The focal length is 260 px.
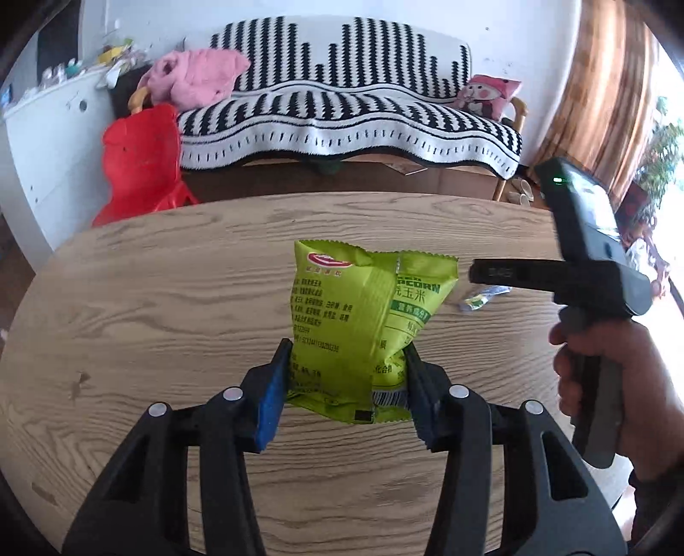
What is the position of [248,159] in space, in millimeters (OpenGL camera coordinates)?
(-328, 409, -807)

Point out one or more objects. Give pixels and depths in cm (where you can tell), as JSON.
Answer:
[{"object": "wooden table", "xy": [150, 300], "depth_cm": 23.3}, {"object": "red plastic chair", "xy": [141, 163], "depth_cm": 66.5}, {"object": "green snack bag", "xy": [364, 300], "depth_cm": 9.5}, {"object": "wrapper", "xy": [481, 300], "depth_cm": 25.6}, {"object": "white cabinet", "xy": [43, 141]}, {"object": "pink cloth", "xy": [197, 81], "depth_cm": 75.8}]

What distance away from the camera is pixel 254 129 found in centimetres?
74.5

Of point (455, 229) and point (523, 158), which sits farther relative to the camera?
point (523, 158)

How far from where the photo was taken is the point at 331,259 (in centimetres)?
10.5

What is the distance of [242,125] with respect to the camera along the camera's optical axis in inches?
28.78

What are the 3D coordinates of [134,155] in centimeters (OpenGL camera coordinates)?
(-75.2, 43.9, -64.1)

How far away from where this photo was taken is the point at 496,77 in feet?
3.59

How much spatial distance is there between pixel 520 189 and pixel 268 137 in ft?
5.71

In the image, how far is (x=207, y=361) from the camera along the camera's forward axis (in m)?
0.20

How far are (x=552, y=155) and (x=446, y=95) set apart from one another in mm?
1189

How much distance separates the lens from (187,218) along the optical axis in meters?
0.33

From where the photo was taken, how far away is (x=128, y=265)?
0.861ft

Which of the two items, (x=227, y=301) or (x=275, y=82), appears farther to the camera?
(x=275, y=82)

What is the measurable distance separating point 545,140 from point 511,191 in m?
0.72

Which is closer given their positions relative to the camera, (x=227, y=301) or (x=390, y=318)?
(x=390, y=318)

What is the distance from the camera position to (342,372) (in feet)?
0.30

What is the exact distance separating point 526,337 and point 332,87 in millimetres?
1317
